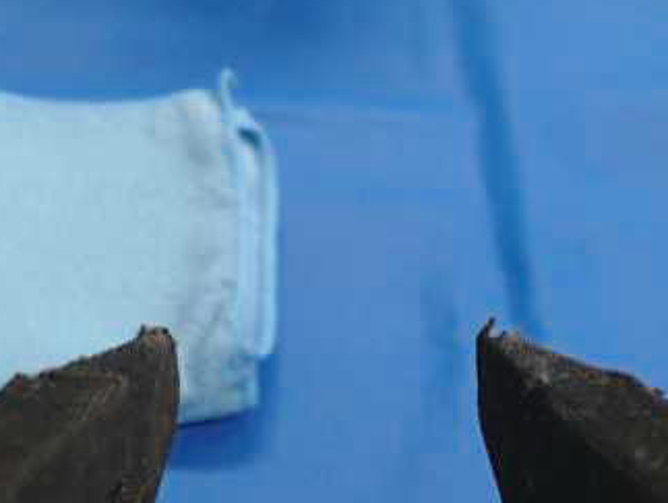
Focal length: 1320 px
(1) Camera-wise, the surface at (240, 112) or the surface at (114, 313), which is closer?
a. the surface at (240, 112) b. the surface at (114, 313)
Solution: b
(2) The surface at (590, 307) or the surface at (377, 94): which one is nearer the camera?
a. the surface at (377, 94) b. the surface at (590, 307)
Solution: b
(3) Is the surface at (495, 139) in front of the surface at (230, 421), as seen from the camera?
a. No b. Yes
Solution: a
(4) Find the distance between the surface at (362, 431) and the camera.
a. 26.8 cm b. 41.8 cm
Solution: b
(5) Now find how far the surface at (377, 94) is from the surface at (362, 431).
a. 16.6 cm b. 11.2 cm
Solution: a
